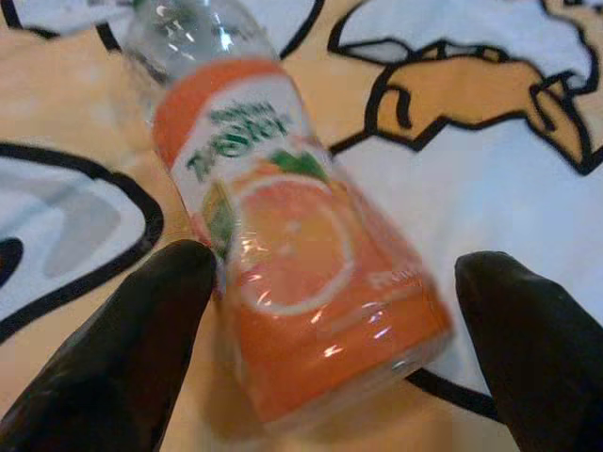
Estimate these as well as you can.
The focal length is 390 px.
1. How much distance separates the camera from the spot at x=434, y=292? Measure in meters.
0.094 m.
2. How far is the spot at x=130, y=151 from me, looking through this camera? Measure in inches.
5.6 in.
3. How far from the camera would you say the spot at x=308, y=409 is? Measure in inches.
3.2 in.
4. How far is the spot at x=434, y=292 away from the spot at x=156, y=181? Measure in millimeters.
99 mm.
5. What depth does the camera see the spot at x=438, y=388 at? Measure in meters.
0.106 m.
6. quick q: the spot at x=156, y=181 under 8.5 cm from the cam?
No.
